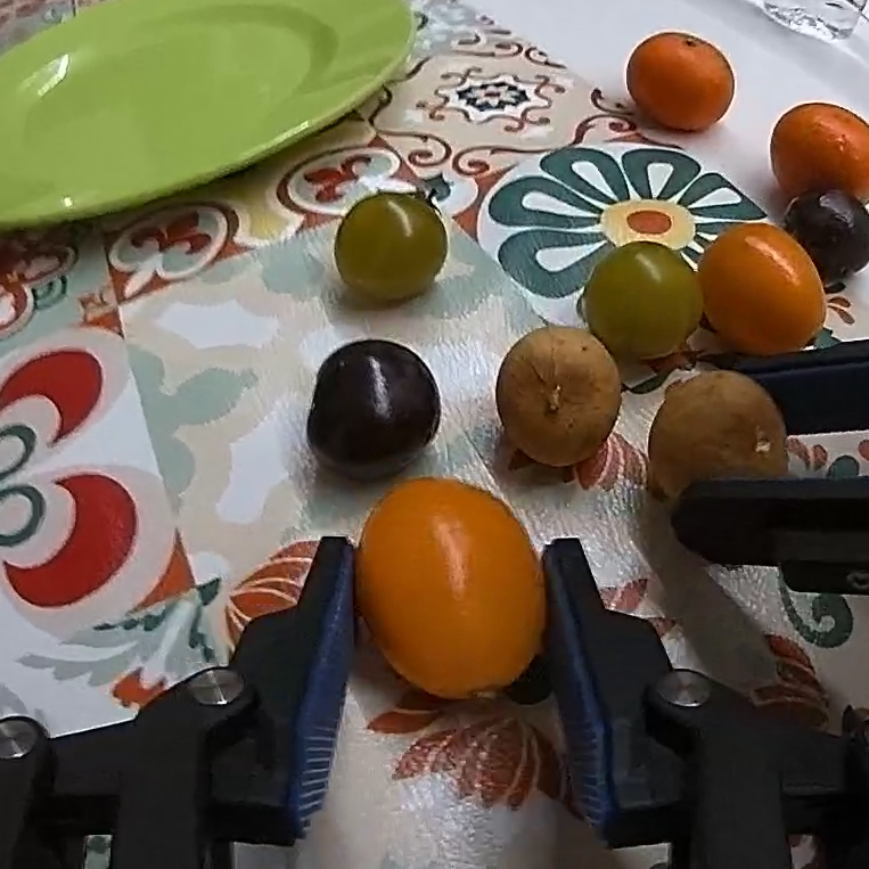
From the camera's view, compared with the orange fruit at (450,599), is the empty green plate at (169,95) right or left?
left
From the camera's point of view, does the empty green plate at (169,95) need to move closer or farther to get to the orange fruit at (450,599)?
closer
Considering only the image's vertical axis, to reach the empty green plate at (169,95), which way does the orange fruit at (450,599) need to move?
up
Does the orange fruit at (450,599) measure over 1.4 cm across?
Yes
